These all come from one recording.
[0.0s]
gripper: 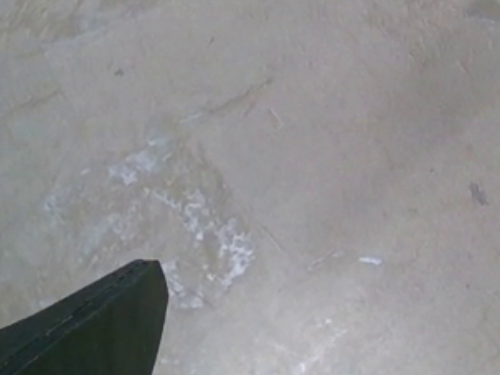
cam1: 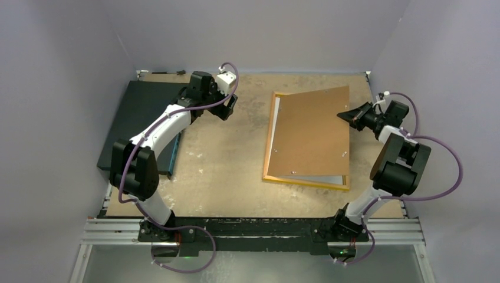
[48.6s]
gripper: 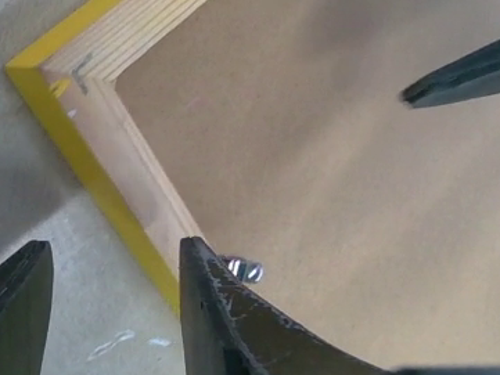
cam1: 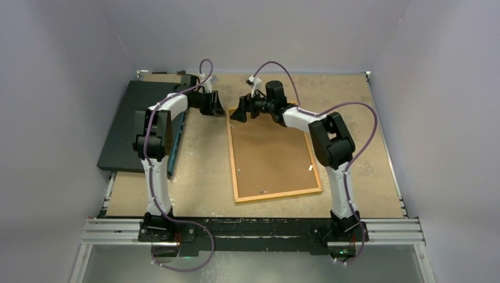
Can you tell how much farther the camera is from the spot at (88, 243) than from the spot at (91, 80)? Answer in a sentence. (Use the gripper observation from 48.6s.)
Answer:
With the spot at (91, 80) set to zero depth, the spot at (88, 243) sits at 3.1 cm.
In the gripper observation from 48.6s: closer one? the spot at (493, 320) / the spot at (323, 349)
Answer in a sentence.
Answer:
Looking at the spot at (493, 320) and the spot at (323, 349), the camera sits closer to the spot at (323, 349).
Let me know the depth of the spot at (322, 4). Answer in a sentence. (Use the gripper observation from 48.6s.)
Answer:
Measured from the camera, the spot at (322, 4) is 21.6 cm away.
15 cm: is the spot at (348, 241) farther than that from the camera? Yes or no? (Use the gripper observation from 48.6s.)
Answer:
yes
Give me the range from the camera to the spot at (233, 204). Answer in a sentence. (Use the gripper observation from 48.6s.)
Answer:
The spot at (233, 204) has a depth from the camera of 19.8 cm.
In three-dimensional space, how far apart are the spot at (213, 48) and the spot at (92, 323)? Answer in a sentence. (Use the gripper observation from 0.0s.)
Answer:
The straight-line distance between the spot at (213, 48) and the spot at (92, 323) is 21.6 cm.
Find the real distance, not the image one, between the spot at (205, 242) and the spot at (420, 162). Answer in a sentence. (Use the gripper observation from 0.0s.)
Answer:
The distance from the spot at (205, 242) to the spot at (420, 162) is 9.9 cm.
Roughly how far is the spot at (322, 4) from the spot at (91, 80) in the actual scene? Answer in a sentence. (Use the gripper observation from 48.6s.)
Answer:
Measured point to point, the spot at (322, 4) and the spot at (91, 80) are 10.6 cm apart.
